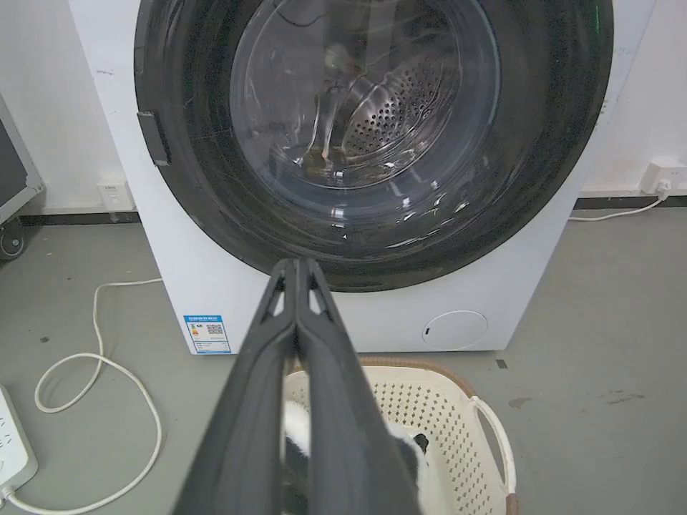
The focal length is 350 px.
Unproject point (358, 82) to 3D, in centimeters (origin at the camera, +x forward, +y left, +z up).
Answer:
(41.9, -1.7, 21.2)

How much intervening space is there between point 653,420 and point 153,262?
1.132 meters

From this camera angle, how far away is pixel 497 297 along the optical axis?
601 mm

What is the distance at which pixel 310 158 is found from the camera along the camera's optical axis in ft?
1.556

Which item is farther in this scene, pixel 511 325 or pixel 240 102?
pixel 511 325

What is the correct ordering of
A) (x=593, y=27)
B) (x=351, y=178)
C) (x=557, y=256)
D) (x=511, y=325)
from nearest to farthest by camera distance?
(x=593, y=27), (x=351, y=178), (x=511, y=325), (x=557, y=256)

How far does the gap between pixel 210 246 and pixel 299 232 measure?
0.457 ft

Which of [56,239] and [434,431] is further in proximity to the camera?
[56,239]

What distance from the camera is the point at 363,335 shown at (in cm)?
64.1

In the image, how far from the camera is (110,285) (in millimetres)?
851

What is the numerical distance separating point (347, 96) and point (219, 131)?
0.163 metres

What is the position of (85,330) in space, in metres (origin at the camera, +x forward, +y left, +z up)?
(0.735, 0.588, -0.168)

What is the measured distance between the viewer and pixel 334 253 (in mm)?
484

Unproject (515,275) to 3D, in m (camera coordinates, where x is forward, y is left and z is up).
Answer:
(0.572, -0.267, -0.029)

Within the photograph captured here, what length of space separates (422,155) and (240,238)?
27.0 centimetres

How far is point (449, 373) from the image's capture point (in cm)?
50.3

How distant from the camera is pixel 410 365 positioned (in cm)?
51.9

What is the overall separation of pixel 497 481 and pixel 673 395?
487 mm

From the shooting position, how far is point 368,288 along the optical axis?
51.0cm

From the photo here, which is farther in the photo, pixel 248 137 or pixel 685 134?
pixel 685 134

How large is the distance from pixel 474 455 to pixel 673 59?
1.093 meters

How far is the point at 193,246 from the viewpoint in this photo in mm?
496

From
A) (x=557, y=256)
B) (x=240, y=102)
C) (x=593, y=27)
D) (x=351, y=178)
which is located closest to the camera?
(x=593, y=27)
